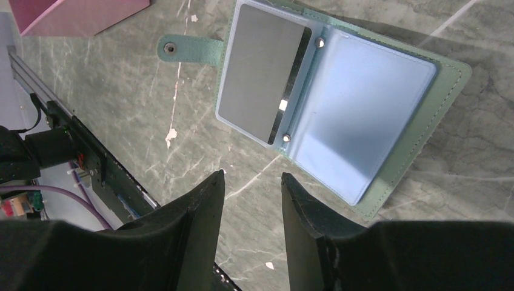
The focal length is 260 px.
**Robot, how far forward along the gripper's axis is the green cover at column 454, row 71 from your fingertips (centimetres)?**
approximately 2.0cm

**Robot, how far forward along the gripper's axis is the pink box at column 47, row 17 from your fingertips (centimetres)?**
approximately 15.9cm

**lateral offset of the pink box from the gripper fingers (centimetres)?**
left by 19.1cm

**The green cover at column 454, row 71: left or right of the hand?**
right

